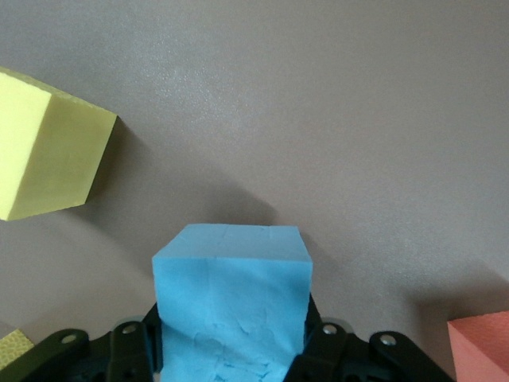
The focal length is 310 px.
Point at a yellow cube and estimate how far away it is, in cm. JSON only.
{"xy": [56, 133], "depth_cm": 14.5}
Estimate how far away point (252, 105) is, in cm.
18.8
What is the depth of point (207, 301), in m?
0.12
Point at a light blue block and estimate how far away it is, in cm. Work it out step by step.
Position in the image: (234, 282)
Edges: (157, 303), (307, 303)
Apparent span = 307 - 157 = 150 px
True span ~ 5.8 cm
Distance from the camera = focal length * true span / apparent span = 310 * 5.8 / 150 = 12.0 cm
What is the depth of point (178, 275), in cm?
11.6
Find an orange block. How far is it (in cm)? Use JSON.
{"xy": [479, 337], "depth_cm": 17.8}
